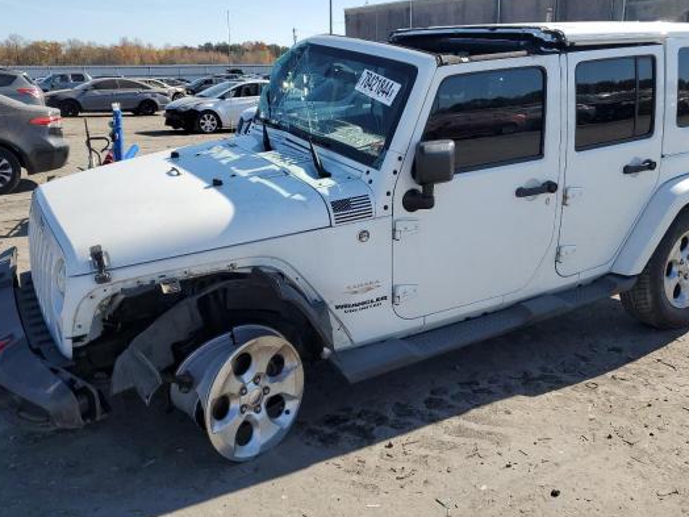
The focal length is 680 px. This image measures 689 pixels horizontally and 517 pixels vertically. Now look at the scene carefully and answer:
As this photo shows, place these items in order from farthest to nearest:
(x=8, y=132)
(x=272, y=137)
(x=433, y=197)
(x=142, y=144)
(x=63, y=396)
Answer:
1. (x=142, y=144)
2. (x=8, y=132)
3. (x=272, y=137)
4. (x=433, y=197)
5. (x=63, y=396)

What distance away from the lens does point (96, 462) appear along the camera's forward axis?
3580 millimetres

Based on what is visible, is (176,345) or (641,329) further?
(641,329)

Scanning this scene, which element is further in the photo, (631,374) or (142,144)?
(142,144)

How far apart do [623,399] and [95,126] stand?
2081cm

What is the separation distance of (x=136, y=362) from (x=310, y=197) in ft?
3.82

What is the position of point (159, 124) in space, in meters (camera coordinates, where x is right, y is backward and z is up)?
(-6.22, -23.11, 4.52)

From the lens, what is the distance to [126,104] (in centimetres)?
2644

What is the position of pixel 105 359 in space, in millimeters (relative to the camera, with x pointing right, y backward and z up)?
(-1188, -3431, -505)

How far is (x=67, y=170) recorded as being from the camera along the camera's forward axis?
12.7 m

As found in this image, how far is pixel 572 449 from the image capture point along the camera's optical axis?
12.0 feet

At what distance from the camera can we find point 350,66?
13.5 feet

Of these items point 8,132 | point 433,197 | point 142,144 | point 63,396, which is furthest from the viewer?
point 142,144

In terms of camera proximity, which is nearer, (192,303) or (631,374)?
(192,303)

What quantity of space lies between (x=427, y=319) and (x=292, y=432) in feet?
3.30

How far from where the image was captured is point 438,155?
3.41 metres

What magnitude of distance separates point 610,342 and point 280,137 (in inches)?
111

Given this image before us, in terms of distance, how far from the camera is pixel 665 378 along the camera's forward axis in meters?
4.43

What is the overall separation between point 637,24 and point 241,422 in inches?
153

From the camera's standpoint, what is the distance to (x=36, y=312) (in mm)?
3835

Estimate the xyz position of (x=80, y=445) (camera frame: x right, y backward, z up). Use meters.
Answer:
(-1.43, -3.73, -1.01)

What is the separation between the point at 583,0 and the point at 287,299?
36606 mm

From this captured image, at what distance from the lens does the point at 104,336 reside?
342 cm
